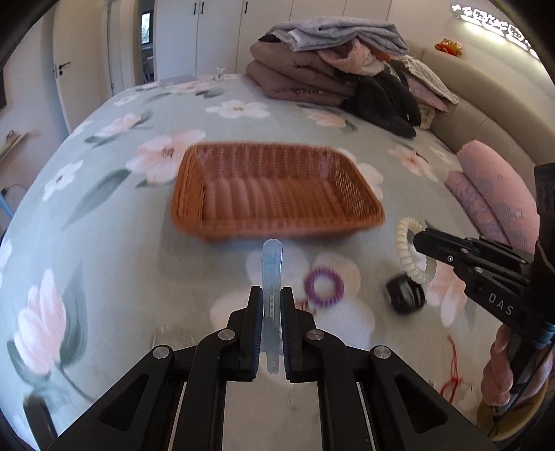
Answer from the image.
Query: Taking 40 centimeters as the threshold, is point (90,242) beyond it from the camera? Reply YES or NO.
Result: NO
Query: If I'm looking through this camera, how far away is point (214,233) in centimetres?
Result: approx. 21 centimeters
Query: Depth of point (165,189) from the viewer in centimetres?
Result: approx. 32 centimeters
